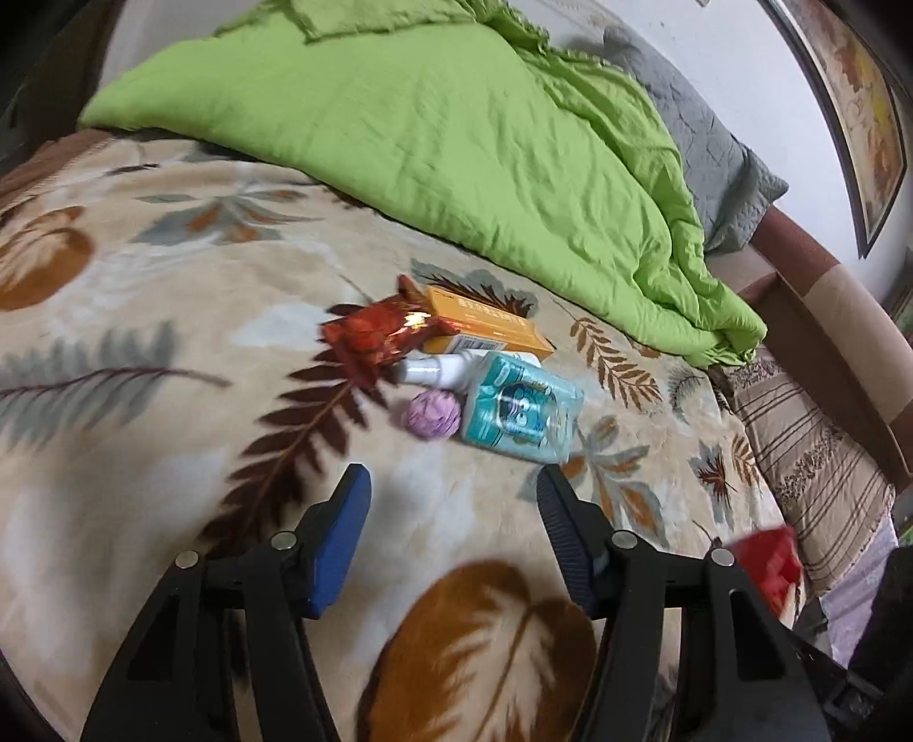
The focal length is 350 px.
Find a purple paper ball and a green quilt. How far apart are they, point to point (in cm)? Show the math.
Purple paper ball: pixel (432, 414), depth: about 18.8 cm
Green quilt: pixel (428, 132), depth: about 33.2 cm
Offset across the image: about 30.6 cm
Depth offset = 33.2 - 18.8 = 14.4 cm
Total distance = sqrt(offset across the image^2 + depth offset^2) = sqrt(30.6^2 + 14.4^2) = 33.8 cm
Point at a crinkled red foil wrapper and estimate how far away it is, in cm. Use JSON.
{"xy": [379, 334], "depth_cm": 18.9}
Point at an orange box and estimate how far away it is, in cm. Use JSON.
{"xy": [485, 329], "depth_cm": 24.5}
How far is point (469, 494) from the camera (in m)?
0.183
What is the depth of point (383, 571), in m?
0.132
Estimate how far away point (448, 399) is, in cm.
19.4
